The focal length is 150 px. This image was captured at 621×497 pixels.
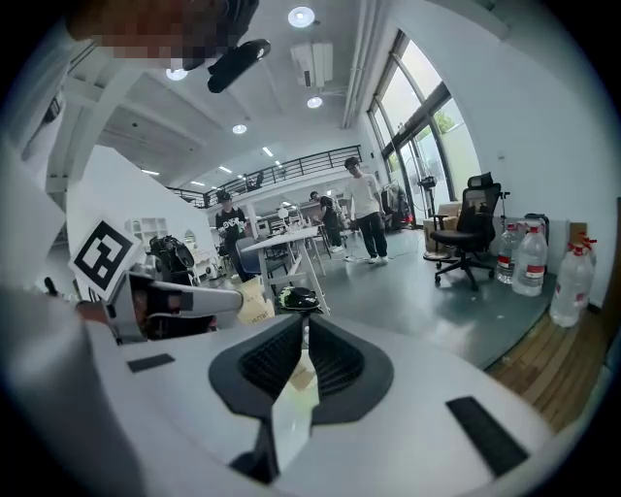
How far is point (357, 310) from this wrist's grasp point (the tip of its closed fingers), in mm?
1286

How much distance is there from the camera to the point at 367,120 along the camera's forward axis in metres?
4.04

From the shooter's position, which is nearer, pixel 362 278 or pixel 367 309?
pixel 367 309

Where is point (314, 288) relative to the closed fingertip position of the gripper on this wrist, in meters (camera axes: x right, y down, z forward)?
(0.058, 0.297, 1.034)

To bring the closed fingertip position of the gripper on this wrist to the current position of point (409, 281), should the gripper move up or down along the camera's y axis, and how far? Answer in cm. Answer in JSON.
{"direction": "down", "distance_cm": 33.8}

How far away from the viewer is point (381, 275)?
169.9 cm

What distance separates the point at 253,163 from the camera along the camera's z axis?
6.74m

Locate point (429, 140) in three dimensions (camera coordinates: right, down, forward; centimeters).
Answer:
(249.5, -216.3, 212.7)

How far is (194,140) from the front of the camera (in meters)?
4.64

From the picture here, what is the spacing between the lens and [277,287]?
6.625 feet

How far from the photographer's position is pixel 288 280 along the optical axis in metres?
1.15

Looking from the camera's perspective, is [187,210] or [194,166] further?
[194,166]

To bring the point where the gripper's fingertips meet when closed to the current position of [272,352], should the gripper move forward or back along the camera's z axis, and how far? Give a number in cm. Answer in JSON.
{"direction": "back", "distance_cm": 3.7}

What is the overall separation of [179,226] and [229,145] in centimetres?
462.2

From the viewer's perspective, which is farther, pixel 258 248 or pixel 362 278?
pixel 362 278

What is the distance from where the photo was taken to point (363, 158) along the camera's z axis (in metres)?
5.25

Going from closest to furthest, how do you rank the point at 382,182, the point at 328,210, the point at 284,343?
the point at 284,343
the point at 328,210
the point at 382,182

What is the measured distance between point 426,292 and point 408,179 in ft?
11.63

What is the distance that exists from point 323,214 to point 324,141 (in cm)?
429.4

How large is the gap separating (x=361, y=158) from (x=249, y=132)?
16.075 ft

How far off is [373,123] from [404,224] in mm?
3660

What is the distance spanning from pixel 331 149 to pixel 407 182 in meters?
3.52

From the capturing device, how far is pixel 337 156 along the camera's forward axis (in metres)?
5.45

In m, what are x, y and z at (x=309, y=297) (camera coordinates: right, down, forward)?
(0.005, 0.478, 1.289)

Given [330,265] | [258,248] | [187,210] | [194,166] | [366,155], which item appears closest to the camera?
[258,248]

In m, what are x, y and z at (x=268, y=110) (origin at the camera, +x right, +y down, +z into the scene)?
(-1.609, -5.406, 4.550)

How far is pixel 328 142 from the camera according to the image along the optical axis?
5416 mm
